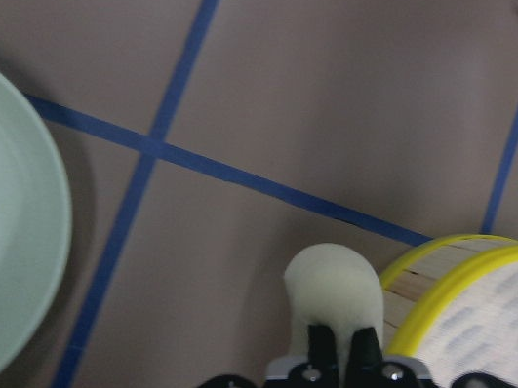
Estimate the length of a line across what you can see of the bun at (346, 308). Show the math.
Real size ≈ 3.5 cm
Edge pixels: (290, 313), (384, 306)
Apparent size = √((384 − 290)² + (313 − 306)²) = 94 px
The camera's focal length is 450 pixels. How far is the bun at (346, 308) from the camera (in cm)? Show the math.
Depth = focal length × real size ÷ apparent size = 450 × 3.5 ÷ 94 = 16.8 cm
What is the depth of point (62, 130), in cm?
24.7
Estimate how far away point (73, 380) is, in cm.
24.4
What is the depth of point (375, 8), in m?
0.316
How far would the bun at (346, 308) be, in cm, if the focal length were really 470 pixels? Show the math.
Depth = focal length × real size ÷ apparent size = 470 × 3.5 ÷ 94 = 17.5 cm
